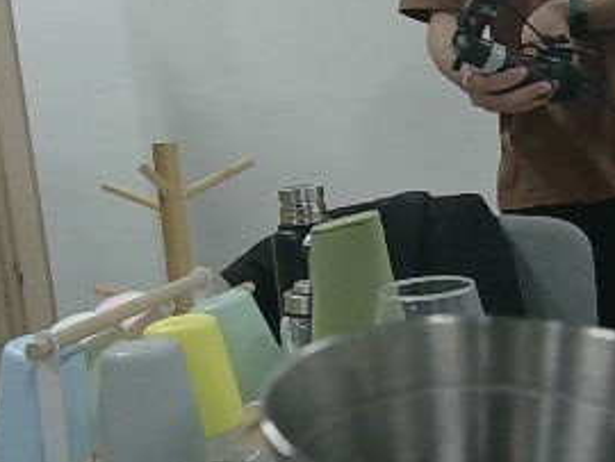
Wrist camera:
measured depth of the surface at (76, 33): 279 cm
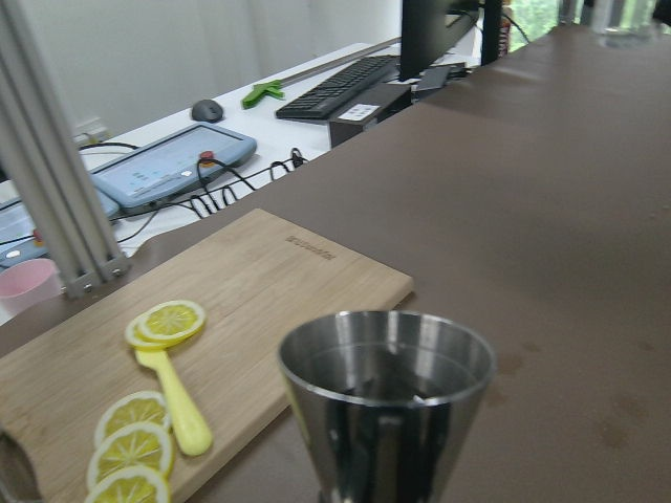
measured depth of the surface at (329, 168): 71 cm
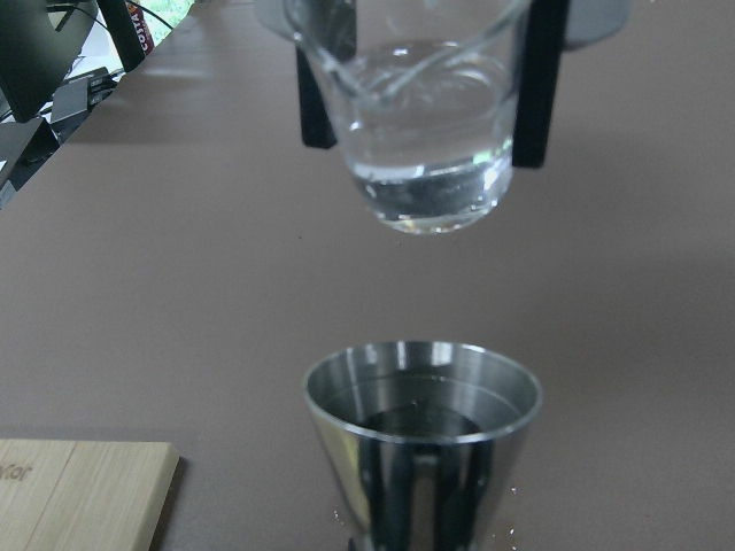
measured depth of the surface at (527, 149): 12 cm
